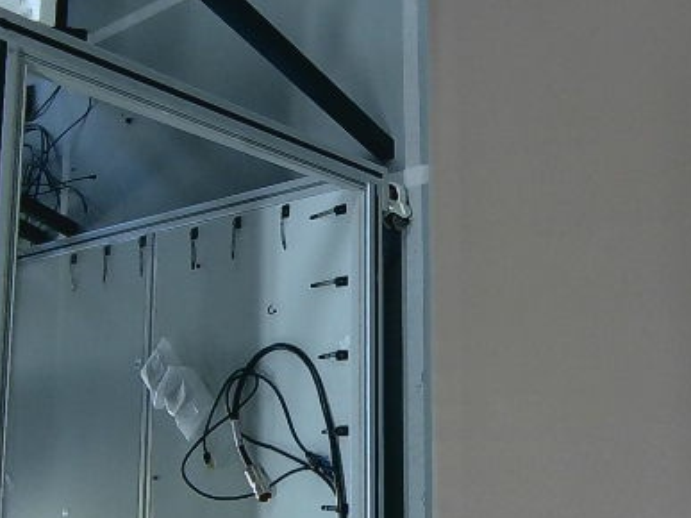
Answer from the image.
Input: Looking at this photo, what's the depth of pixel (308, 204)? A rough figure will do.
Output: That's 129 centimetres.
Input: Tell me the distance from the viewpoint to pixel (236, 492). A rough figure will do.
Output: 126 centimetres.
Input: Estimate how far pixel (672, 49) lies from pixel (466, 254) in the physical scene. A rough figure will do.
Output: Straight line: 15 centimetres.
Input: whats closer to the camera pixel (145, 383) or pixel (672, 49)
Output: pixel (672, 49)
